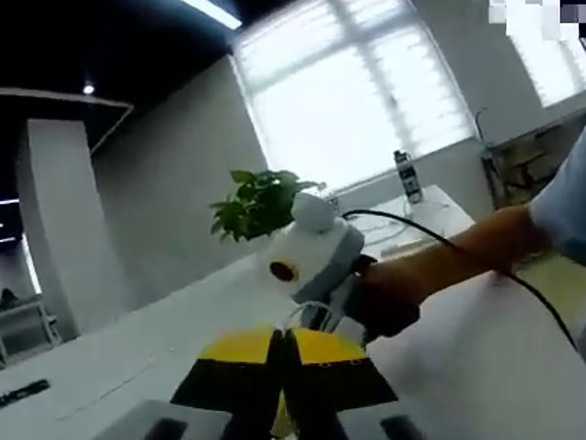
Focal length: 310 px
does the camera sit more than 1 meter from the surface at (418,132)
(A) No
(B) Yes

B

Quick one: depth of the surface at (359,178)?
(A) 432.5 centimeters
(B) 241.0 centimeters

B

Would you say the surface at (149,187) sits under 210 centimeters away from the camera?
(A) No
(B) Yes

A

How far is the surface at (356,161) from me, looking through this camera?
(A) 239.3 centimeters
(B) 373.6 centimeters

A

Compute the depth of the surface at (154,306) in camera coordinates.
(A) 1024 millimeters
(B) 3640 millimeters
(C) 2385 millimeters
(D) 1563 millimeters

A

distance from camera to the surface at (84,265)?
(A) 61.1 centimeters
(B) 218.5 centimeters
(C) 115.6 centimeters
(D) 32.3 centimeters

B

